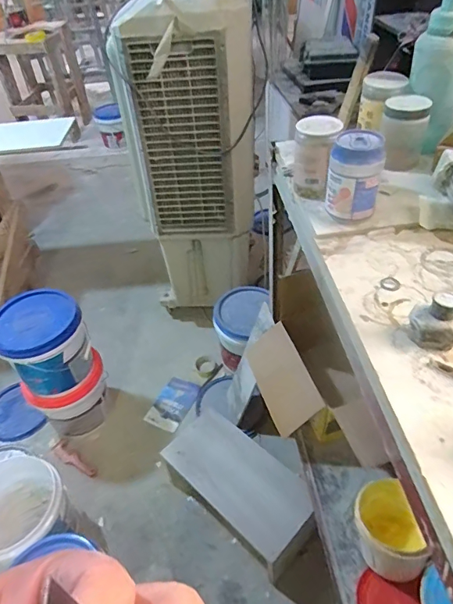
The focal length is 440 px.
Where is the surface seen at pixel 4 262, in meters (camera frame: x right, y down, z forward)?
(-0.919, -0.163, 1.808)

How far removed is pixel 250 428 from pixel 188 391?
0.945 feet

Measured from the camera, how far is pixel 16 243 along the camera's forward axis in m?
2.059

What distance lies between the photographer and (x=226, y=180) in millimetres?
1394

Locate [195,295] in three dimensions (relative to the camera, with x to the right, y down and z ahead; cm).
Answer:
(-13.2, -2.8, 186.4)

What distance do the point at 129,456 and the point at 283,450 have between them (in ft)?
1.788

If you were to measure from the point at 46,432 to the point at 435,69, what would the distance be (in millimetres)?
1612

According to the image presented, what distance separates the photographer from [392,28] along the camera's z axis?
5.065 ft

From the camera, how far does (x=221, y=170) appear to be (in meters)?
1.366

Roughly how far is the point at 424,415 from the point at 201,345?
1.461 m

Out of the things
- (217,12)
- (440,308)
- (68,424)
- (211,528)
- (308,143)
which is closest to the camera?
(440,308)

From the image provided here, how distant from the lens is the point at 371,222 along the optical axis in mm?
742

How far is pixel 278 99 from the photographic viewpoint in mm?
2436

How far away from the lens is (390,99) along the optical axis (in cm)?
79.8

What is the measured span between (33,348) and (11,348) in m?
0.056

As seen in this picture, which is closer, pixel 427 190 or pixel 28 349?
pixel 427 190

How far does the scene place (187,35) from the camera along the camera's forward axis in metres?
1.076

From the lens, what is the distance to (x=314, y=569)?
4.051 ft

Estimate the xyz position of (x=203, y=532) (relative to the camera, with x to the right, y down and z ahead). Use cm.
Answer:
(-7.1, 71.2, 134.7)

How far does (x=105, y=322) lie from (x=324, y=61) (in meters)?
1.683

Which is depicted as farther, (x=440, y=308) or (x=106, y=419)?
(x=106, y=419)

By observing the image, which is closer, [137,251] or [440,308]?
[440,308]

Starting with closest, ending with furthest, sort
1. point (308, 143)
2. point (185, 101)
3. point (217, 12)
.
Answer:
point (308, 143) < point (217, 12) < point (185, 101)
